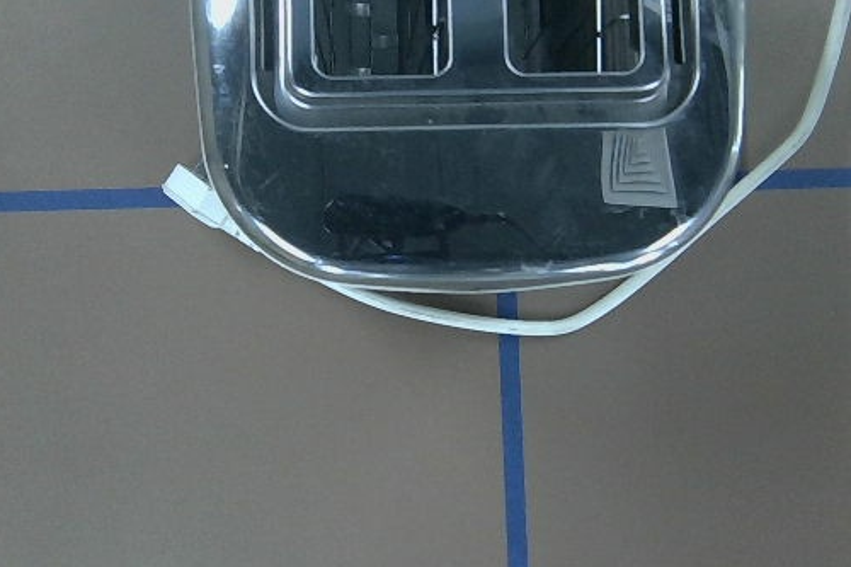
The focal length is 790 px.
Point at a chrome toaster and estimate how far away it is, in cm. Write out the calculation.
Pixel: (474, 40)
Opposite edges: (198, 83), (744, 83)
Apparent span = 744 − 198 = 546 px
Physical span ≈ 15.3 cm
Distance = focal length × physical span / apparent span = 790 × 15.3 / 546 = 22.1 cm
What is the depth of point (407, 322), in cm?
40.1
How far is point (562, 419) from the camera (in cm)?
40.0
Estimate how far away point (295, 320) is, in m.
0.401
